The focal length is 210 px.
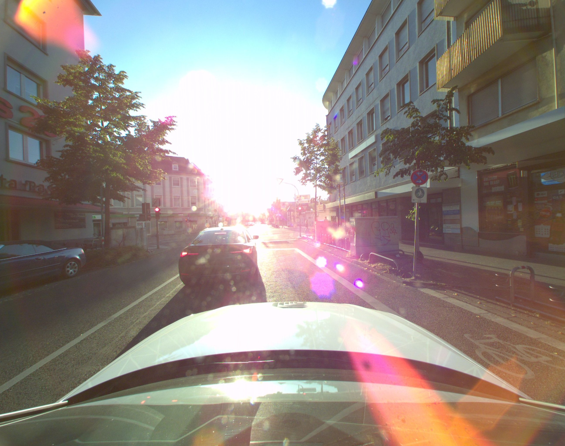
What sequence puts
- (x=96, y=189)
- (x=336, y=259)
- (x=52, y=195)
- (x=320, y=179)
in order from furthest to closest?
(x=320, y=179) → (x=52, y=195) → (x=96, y=189) → (x=336, y=259)

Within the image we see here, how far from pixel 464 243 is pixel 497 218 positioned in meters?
1.65

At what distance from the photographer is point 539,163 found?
6491mm

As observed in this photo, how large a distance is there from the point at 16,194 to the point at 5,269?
7.25m

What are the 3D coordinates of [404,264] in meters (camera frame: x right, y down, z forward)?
(3.61, 1.31, 6.49)

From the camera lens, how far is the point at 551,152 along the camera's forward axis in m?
6.48

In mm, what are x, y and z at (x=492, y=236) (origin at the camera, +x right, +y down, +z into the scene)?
(7998, 553, 8197)

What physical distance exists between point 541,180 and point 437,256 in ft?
12.4

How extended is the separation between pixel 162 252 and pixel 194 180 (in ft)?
102

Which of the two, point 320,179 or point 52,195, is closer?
point 52,195

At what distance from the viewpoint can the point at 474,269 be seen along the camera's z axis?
19.3ft

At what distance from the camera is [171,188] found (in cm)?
3868

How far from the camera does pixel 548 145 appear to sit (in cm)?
652

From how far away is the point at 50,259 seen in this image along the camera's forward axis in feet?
20.8

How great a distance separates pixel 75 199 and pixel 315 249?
38.5ft

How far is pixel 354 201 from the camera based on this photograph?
15891 millimetres

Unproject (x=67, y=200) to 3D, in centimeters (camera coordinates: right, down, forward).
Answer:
(-1004, -97, 971)

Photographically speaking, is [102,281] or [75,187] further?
[75,187]

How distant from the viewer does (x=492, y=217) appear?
823 centimetres

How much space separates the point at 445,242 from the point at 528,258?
344cm

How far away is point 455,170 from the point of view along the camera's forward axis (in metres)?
9.54

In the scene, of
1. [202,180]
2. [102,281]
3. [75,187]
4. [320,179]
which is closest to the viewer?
[102,281]

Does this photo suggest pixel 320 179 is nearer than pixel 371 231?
No
